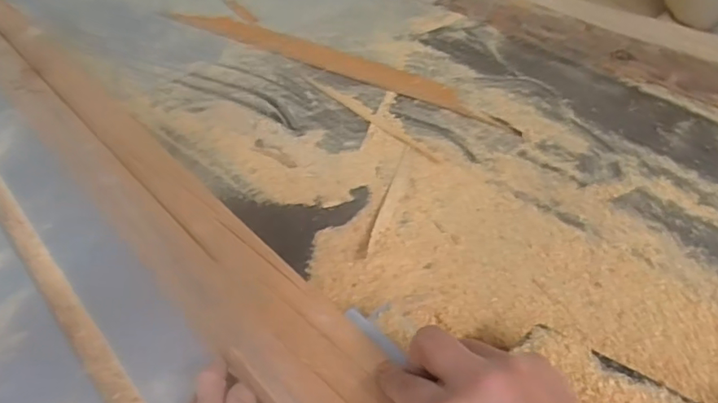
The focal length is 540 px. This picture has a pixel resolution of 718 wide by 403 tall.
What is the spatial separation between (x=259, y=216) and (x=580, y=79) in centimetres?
51.5

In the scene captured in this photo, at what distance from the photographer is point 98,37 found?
943 mm

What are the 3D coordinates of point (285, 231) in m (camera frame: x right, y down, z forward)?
(-0.081, 0.033, 0.592)

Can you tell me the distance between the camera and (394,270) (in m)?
0.541

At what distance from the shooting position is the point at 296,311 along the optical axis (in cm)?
41.5

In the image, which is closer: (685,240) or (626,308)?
(626,308)

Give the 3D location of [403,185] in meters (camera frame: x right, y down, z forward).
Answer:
(0.052, -0.019, 0.636)

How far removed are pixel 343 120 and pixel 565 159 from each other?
29.1cm

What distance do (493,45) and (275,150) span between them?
1.372 ft

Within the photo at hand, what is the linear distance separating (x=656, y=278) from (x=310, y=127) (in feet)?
1.469

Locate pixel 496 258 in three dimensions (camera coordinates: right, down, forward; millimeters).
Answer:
(139, 58, 551)

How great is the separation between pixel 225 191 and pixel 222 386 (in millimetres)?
283

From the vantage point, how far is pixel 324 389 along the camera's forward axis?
36.6cm

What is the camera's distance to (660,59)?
774 mm

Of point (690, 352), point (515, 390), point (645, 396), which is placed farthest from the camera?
point (690, 352)

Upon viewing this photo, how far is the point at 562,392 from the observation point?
0.298 metres

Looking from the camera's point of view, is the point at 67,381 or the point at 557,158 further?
the point at 557,158

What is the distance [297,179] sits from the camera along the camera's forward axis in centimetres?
65.8

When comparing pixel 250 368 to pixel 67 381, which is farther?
pixel 67 381

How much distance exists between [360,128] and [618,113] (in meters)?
0.349

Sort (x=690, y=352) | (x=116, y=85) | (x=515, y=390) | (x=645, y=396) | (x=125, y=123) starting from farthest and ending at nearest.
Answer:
(x=116, y=85), (x=125, y=123), (x=690, y=352), (x=645, y=396), (x=515, y=390)

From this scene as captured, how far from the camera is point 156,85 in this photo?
0.832m

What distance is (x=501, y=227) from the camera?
583mm
